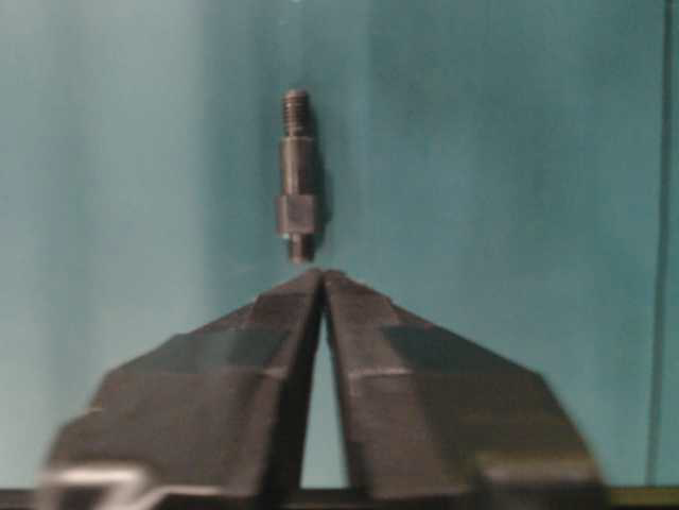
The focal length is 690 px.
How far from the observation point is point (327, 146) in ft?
0.84

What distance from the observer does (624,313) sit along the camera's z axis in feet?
0.92

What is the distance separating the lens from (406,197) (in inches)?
10.38

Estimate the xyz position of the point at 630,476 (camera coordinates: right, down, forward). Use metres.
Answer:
(0.126, 0.090, 0.293)

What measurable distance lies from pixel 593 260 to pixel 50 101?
0.22 m

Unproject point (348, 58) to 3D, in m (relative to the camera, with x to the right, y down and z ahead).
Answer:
(0.005, -0.076, 0.254)

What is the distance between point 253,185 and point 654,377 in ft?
0.60

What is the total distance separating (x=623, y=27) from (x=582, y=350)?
0.417ft

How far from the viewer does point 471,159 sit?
265 millimetres

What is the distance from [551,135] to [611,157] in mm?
26

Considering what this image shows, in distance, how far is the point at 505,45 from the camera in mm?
260

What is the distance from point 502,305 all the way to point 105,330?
0.508 ft

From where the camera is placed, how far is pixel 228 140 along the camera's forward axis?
0.26 meters

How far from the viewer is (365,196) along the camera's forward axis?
0.860ft

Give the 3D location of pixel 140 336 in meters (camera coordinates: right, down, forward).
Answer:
(-0.074, 0.027, 0.264)

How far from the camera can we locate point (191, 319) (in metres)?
0.27

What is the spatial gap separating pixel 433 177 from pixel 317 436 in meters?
0.11

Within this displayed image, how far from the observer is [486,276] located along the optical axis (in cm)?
27.2
